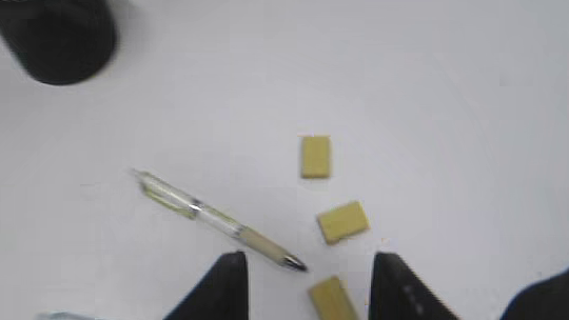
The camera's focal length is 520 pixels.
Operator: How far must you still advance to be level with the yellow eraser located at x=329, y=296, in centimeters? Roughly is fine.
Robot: 19 centimeters more.
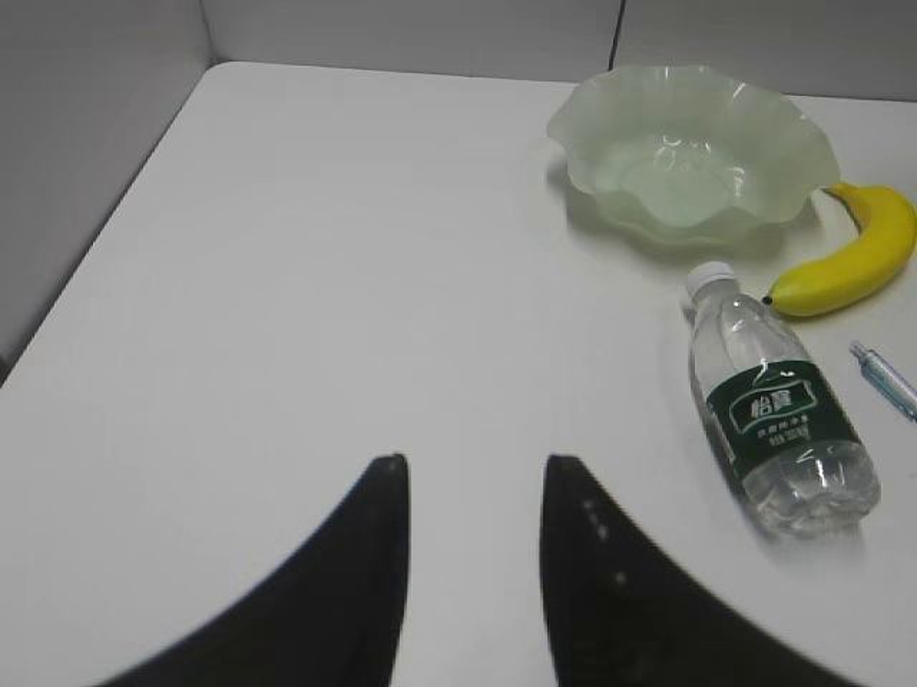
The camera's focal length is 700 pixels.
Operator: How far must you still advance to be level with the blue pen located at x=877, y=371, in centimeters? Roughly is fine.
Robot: 31 centimeters more.
